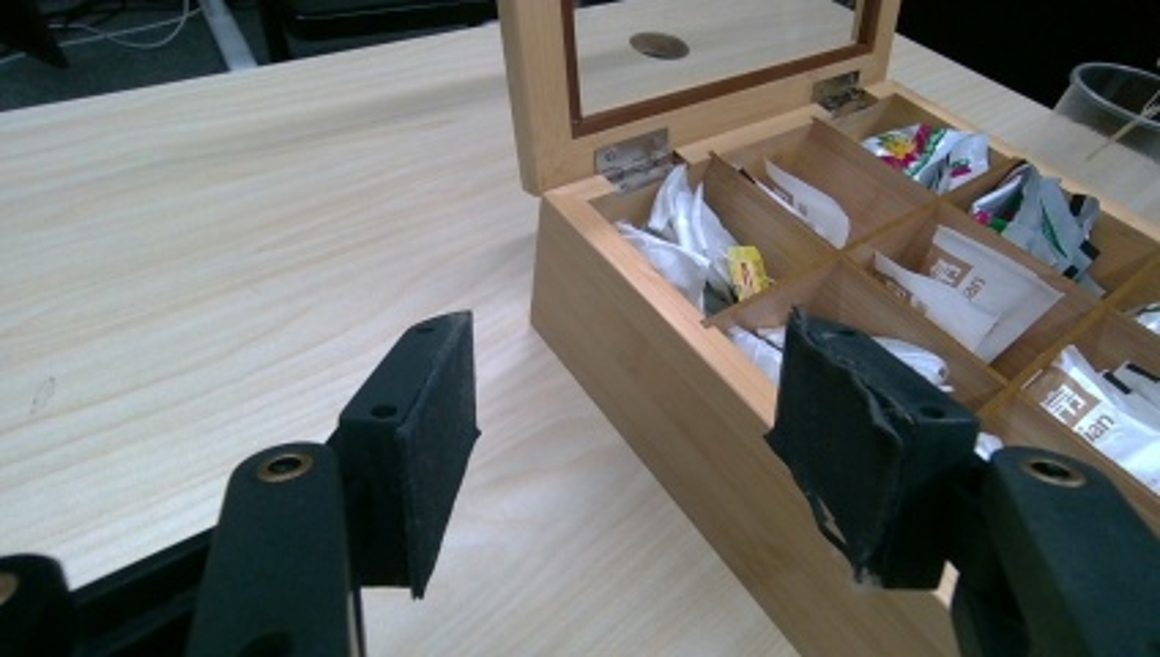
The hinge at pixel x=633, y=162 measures 19 millimeters across.
